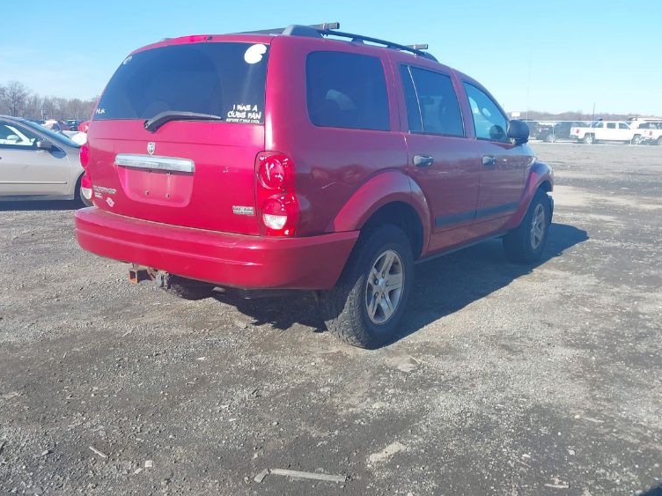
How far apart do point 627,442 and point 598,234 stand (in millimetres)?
6441

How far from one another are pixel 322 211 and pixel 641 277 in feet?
14.3

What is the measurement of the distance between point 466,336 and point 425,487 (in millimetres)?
1936

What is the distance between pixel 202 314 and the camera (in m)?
4.76

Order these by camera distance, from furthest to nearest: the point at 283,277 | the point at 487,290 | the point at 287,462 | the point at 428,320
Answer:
the point at 487,290 > the point at 428,320 > the point at 283,277 > the point at 287,462

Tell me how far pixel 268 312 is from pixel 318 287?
125 centimetres

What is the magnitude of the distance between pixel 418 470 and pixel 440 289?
310 cm

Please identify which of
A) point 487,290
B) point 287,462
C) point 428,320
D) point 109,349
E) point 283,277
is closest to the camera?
point 287,462

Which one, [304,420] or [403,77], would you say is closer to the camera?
[304,420]

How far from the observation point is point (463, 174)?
5.01m

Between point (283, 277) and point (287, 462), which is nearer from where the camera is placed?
point (287, 462)

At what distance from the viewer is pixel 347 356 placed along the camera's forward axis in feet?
13.1

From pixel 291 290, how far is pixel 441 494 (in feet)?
5.08

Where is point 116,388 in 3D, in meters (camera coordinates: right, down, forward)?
(-1.28, 0.83, 3.47)

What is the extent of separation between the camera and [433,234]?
4746 millimetres

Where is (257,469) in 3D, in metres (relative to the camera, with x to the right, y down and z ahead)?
(-0.34, 1.03, 2.71)

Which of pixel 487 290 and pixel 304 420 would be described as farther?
pixel 487 290

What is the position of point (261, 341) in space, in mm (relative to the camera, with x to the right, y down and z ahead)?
(-505, 674, 4208)

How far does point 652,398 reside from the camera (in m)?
3.44

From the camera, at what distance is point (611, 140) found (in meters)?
48.8

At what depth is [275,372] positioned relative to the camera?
3713mm

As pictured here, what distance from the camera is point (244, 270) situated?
3.35 meters

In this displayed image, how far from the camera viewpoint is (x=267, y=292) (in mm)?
3617
